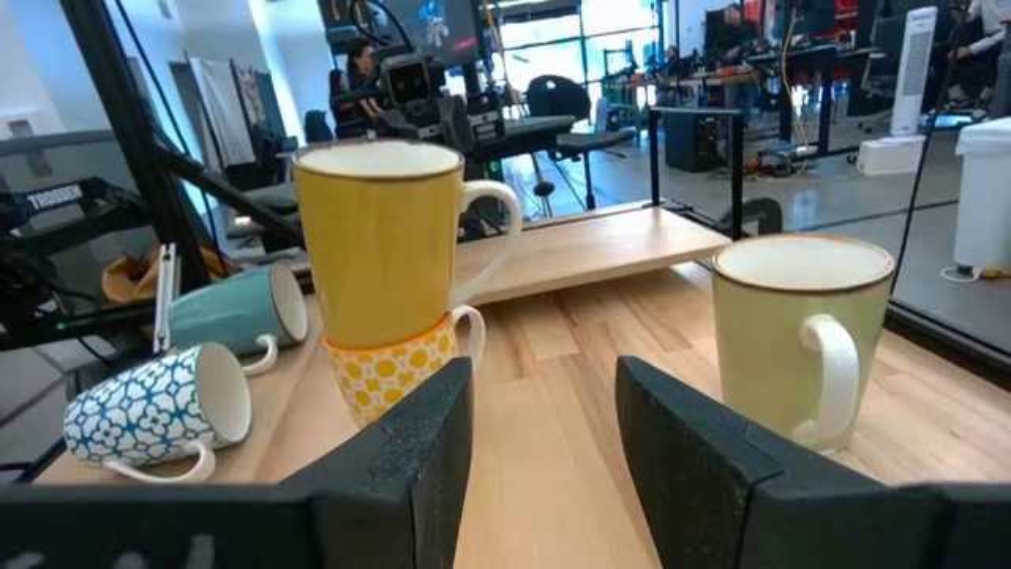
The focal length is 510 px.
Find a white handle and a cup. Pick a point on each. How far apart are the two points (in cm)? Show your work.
White handle: pixel (826, 337), depth: about 25.2 cm
Cup: pixel (384, 192), depth: about 25.4 cm
Offset across the image: about 23.0 cm
Depth offset = 25.4 - 25.2 = 0.2 cm
Distance = sqrt(offset across the image^2 + depth offset^2) = sqrt(23.0^2 + 0.2^2) = 23.0 cm
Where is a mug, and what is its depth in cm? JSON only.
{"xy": [801, 285], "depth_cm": 27.1}
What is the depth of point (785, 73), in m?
4.116
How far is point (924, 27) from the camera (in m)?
3.368
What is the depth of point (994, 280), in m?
2.153
